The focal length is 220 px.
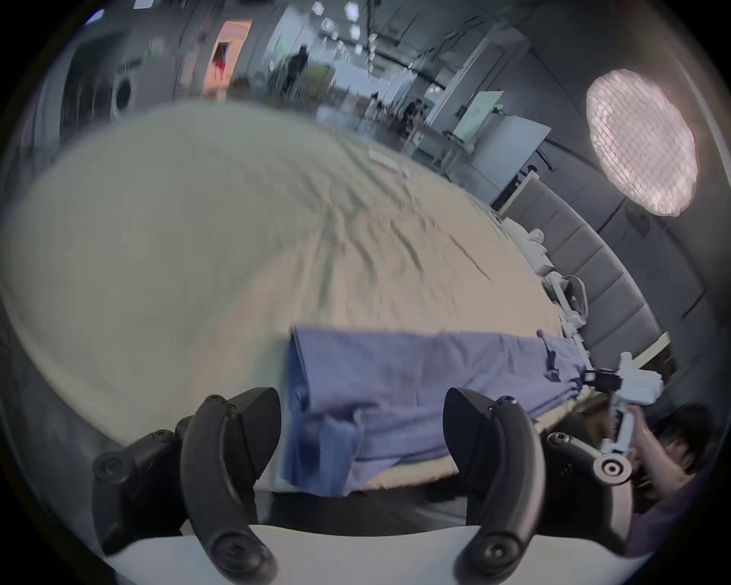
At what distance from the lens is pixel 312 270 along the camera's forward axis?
219mm

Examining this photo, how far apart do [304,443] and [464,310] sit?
0.876 feet

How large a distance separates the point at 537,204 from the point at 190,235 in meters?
1.43

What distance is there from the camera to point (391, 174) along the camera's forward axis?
554mm

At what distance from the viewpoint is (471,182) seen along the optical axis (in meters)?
3.04

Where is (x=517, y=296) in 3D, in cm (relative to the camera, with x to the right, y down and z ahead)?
(37.1, 0.6, 44.7)

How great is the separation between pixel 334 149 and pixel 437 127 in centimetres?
565.5

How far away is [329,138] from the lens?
0.57 metres

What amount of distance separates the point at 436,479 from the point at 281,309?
0.671 ft

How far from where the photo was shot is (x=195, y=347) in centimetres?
12.7

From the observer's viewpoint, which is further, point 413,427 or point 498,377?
point 498,377

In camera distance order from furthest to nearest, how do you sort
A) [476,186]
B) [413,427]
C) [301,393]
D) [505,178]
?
[476,186]
[505,178]
[413,427]
[301,393]

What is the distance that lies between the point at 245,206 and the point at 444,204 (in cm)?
57.9

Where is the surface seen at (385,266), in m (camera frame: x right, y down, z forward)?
(0.025, -0.034, 0.274)

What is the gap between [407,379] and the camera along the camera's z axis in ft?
0.59

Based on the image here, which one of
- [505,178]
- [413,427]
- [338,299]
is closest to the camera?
[413,427]

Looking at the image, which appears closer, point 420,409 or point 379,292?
point 420,409

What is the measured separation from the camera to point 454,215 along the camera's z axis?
0.58 metres

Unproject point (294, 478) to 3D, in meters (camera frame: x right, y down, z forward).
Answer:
(-0.048, 0.125, 0.106)

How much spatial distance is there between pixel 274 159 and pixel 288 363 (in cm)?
37.0

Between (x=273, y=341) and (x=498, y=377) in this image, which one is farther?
(x=498, y=377)

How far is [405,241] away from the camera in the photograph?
1.109 feet

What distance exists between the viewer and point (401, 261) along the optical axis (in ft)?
0.97
